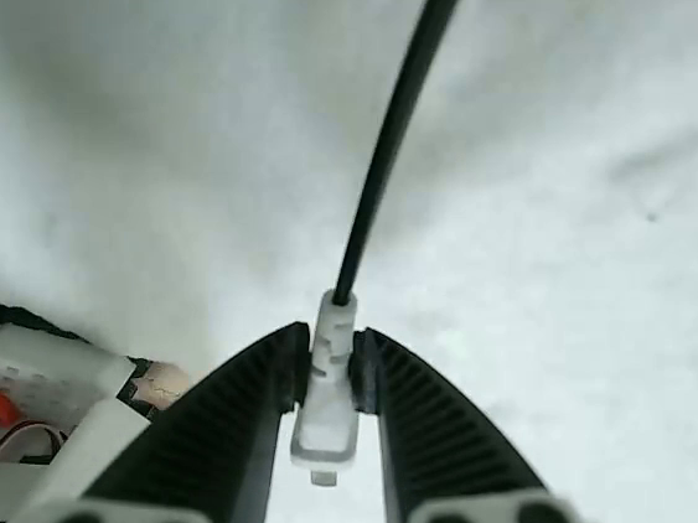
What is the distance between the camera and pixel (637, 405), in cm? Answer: 15.9 cm
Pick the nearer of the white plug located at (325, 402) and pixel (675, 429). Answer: the white plug located at (325, 402)
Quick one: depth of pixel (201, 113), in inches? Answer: 5.3 in
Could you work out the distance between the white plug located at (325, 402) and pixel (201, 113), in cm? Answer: 7.4 cm
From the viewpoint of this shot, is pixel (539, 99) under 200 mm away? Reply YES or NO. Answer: YES
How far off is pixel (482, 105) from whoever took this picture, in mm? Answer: 116 mm
